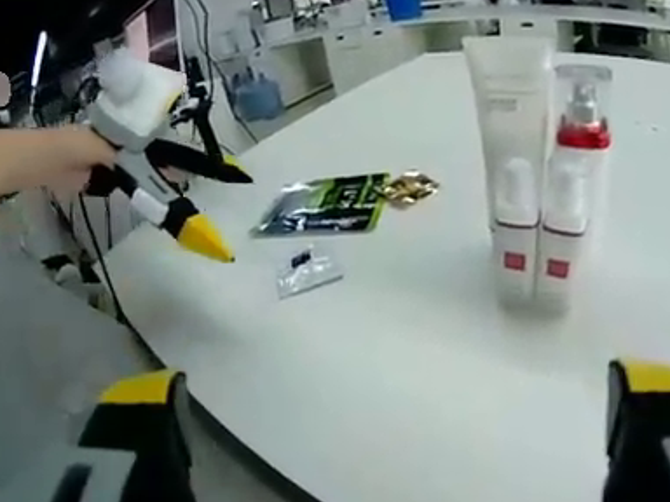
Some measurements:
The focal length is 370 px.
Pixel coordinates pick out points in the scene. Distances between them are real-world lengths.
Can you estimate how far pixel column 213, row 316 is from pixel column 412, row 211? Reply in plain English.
Close to 0.23 meters.

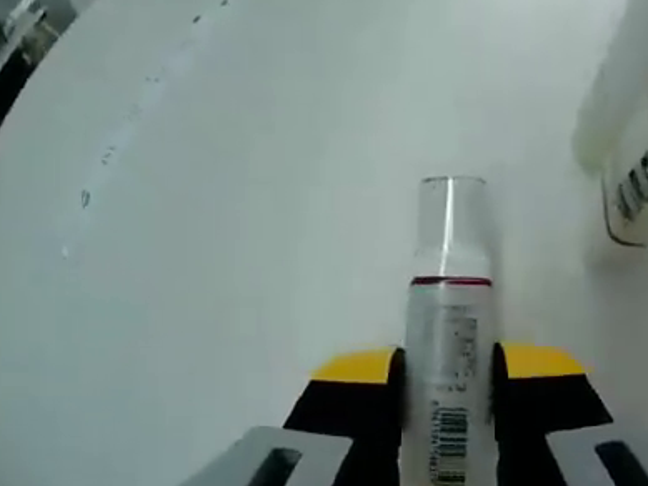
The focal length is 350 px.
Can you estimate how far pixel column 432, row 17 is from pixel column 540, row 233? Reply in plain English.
Close to 0.18 meters.

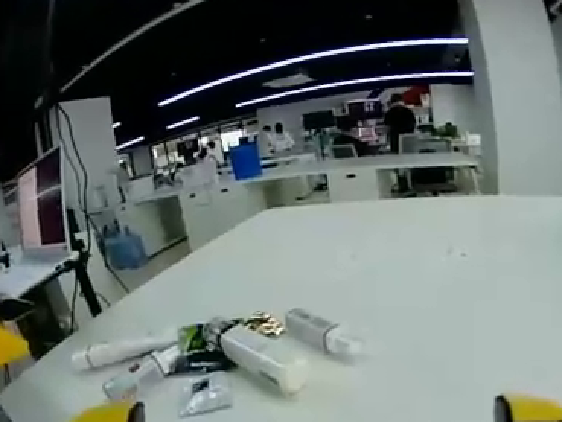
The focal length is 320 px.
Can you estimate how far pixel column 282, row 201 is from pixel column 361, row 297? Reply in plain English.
Close to 2.98 meters.

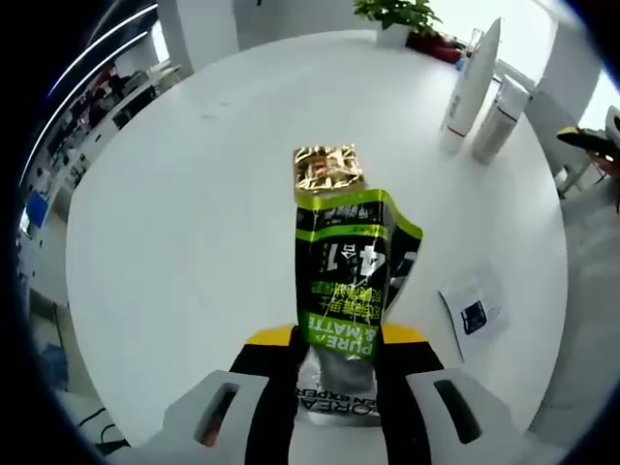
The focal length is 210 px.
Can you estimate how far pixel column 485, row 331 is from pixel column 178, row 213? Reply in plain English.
Close to 0.30 meters.

